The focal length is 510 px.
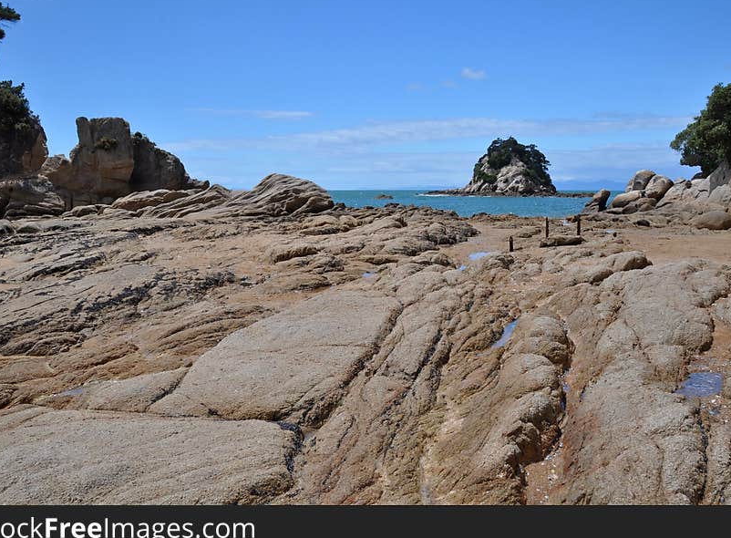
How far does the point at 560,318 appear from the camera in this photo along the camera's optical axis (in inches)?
419

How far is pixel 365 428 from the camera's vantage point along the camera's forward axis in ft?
23.9

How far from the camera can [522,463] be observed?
6394mm

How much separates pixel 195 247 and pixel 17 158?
1235 inches

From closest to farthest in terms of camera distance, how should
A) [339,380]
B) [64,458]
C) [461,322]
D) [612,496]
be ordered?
1. [612,496]
2. [64,458]
3. [339,380]
4. [461,322]

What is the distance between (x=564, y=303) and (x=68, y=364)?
403 inches

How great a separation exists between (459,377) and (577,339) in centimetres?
252

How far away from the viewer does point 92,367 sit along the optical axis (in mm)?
9609

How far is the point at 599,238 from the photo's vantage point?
73.8 feet

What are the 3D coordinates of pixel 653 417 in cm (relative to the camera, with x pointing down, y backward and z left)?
(186, -635, -360)

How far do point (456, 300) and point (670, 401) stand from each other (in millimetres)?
5502

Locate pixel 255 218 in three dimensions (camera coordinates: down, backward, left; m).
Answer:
(-2.91, -29.36, 6.32)

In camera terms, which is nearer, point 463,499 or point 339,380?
point 463,499

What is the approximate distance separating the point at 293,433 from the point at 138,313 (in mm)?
7227

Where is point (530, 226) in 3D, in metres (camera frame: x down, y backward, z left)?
(-2.36, -28.40, -9.18)

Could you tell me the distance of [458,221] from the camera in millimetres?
29285

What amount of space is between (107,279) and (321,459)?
10180 mm

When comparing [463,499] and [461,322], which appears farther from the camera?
[461,322]

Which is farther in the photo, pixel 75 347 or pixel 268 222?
pixel 268 222

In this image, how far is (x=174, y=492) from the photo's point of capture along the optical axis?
5.83 meters

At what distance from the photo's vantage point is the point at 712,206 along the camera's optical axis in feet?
104

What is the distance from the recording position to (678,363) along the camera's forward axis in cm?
786

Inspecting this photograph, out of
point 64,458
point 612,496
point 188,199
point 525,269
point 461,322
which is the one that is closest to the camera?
point 612,496
